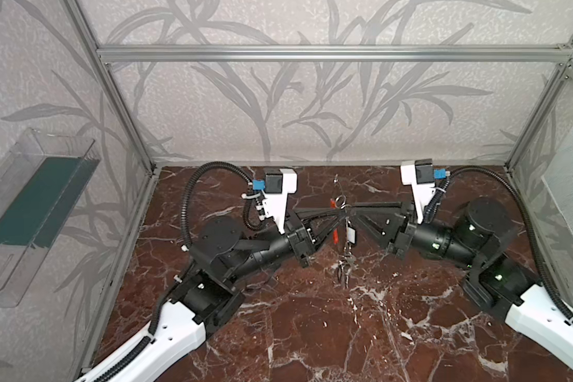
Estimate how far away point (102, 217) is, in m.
1.036
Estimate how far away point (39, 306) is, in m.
0.797
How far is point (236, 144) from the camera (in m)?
1.225
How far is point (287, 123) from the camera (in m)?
1.167
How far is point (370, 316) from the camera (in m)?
0.914
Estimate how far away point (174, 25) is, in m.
0.935
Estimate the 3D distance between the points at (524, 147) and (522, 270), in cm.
79.3
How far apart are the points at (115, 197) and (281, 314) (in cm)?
59.8
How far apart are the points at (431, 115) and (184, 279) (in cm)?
88.7
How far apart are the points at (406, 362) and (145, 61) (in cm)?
98.4
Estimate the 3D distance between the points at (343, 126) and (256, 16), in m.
0.408
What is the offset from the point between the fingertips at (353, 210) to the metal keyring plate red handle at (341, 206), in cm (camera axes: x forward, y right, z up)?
-1.2, -2.0, 0.8
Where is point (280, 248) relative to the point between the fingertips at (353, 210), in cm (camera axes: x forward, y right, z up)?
-5.3, -11.5, -5.4
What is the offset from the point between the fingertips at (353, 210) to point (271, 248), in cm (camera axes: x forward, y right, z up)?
-5.7, -12.8, -5.4
